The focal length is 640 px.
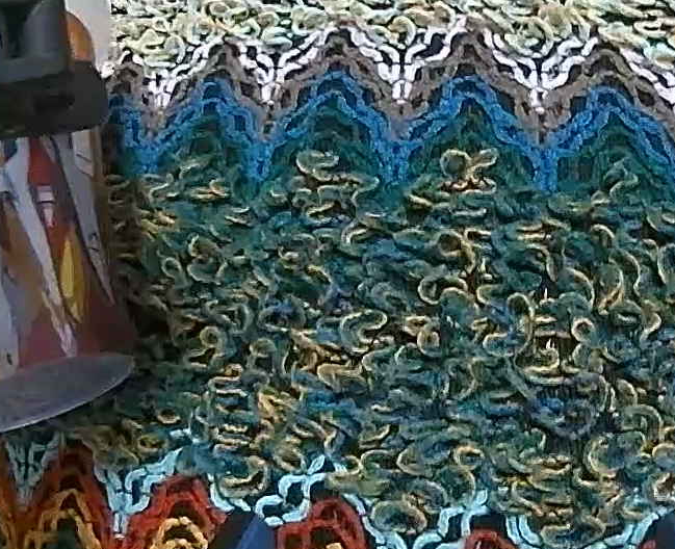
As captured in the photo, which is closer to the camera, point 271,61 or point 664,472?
point 664,472

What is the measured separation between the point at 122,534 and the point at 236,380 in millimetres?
57

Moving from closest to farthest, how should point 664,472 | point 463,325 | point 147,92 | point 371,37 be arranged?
point 664,472, point 463,325, point 371,37, point 147,92

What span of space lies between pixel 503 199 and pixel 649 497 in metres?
0.08

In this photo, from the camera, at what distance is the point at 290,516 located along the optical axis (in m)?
0.15

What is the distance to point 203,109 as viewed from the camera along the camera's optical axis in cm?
20.0

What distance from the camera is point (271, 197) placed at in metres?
0.18

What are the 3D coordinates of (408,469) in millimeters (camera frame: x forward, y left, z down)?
(147, -16, 46)

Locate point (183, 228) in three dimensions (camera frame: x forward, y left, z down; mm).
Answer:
(185, 45, -14)

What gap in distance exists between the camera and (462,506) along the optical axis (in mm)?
142

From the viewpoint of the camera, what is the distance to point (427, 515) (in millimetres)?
144

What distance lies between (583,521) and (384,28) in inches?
5.92

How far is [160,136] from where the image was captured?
201 mm

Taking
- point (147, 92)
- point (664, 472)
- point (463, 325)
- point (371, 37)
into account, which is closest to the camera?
point (664, 472)

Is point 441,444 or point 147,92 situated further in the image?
point 147,92

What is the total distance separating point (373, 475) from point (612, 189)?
9.4 cm

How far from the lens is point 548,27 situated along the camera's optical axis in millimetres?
171

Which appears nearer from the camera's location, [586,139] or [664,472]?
[664,472]

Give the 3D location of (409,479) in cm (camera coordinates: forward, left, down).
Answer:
(14.8, -1.6, 4.9)

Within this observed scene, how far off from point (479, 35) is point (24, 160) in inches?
5.08

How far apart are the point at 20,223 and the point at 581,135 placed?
0.14 meters

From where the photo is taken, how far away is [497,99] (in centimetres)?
17.2

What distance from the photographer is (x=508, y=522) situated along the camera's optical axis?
0.452 ft
